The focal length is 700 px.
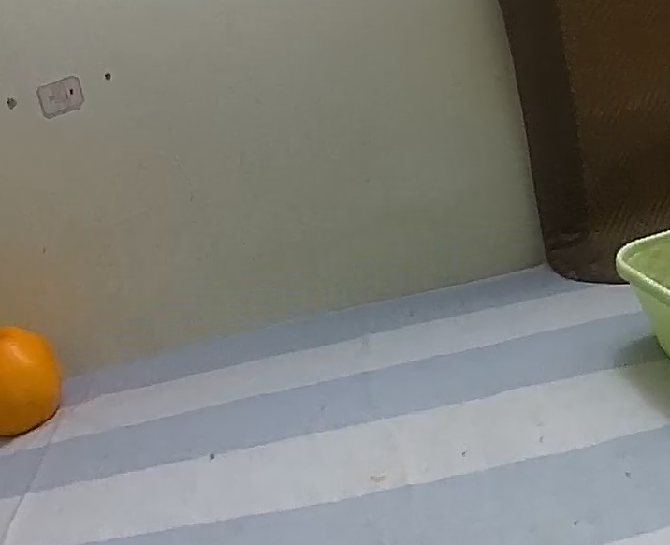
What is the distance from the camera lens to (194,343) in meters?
0.557

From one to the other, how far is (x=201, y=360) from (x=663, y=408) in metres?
0.339

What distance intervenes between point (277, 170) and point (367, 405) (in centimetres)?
20.9

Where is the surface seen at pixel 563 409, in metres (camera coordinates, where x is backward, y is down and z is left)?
(-0.328, 0.066, -0.114)

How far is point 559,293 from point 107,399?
1.108 feet

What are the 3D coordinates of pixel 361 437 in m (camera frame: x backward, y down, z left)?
(-0.352, 0.085, -0.014)

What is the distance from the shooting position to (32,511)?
36.7cm

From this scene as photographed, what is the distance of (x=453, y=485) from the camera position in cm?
29.5

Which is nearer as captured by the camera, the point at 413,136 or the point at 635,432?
the point at 635,432

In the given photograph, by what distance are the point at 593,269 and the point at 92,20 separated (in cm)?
41.3

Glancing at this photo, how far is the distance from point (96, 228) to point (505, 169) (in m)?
0.318

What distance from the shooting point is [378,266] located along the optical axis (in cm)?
54.4

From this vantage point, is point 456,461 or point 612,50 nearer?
point 456,461

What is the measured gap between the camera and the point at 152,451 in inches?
15.69

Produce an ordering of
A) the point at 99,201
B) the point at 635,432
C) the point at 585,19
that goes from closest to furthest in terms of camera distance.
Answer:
the point at 635,432 < the point at 585,19 < the point at 99,201

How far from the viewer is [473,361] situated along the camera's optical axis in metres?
0.403

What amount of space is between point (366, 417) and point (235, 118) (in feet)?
0.818

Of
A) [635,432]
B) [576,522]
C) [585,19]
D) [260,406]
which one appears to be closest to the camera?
[576,522]

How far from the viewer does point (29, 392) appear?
0.471m

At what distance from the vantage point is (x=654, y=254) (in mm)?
369

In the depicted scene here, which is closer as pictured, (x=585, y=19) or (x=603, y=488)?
(x=603, y=488)

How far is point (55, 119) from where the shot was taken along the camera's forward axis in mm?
497

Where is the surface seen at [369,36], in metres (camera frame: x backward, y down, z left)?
(-0.486, -0.173, -0.023)
